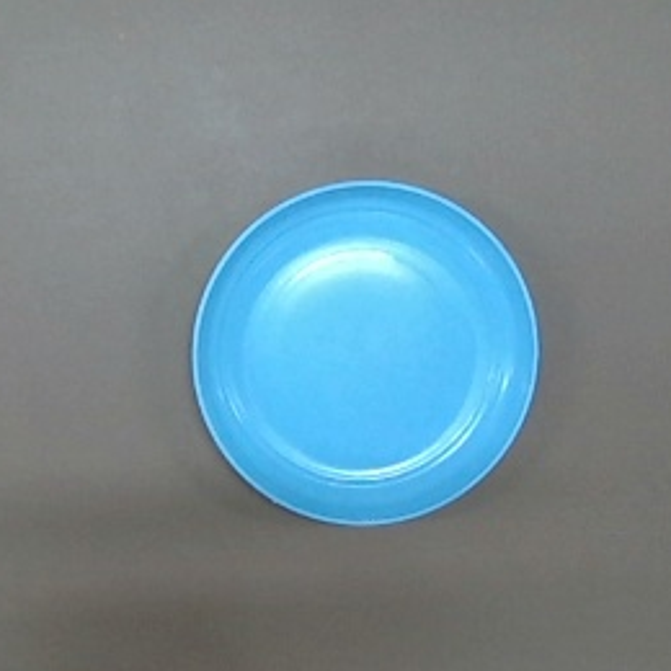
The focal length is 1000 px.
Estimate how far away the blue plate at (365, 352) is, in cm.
57.0
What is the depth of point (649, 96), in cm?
57.9
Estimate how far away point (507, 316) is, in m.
0.57
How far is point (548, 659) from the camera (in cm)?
61.3
